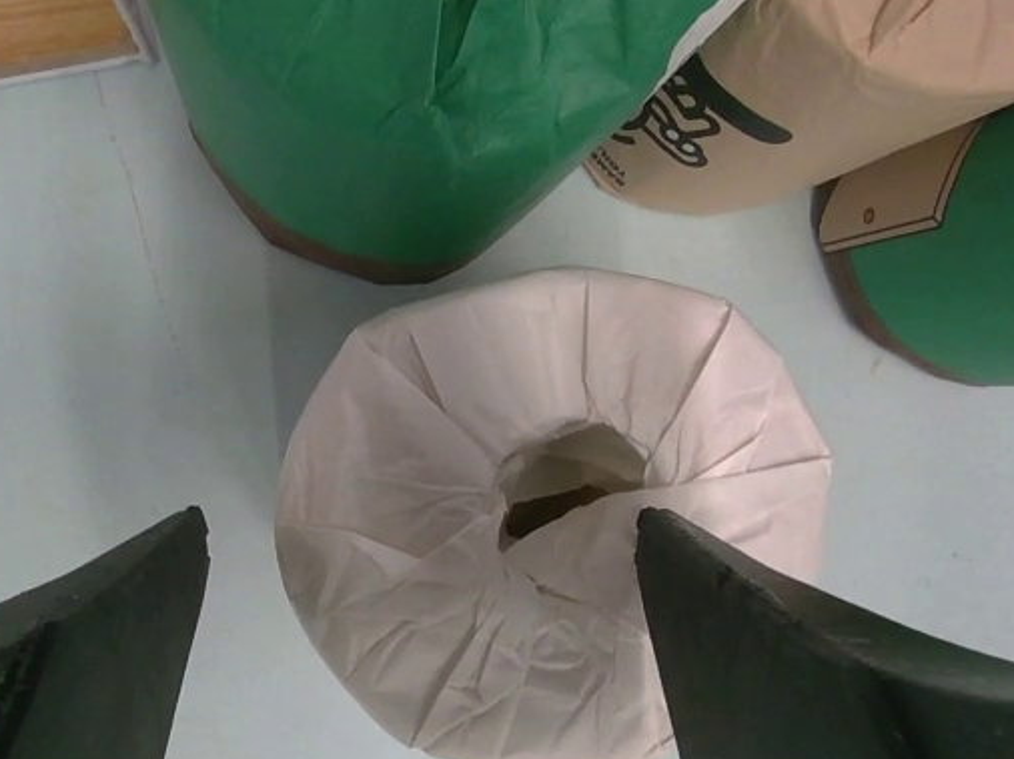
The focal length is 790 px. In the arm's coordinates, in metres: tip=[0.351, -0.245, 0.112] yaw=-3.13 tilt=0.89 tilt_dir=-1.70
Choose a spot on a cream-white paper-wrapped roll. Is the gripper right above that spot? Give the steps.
Cream-white paper-wrapped roll: pixel (489, 431)
Where the gripper would land: (418, 529)
Offset right in the picture ≈ 0.011 m
Offset up in the picture ≈ 0.019 m
Picture right, in the arm's axes = (cos(yaw), sin(yaw)) = (cos(-3.13), sin(-3.13)) = (-1.000, -0.012)
Picture up, in the arm's axes = (-sin(yaw), cos(yaw)) = (0.012, -1.000)
Move = offset right × picture right + offset up × picture up = 0.011 × (-1.000, -0.012) + 0.019 × (0.012, -1.000) = (-0.011, -0.019) m
Target = tip + move = (0.351, -0.245) + (-0.011, -0.019) = (0.340, -0.264) m
Distance to move = √((-0.011)² + (-0.019)²) = 0.022 m
Lined up (within 0.02 m)? 0.022 ≥ 0.02, so no
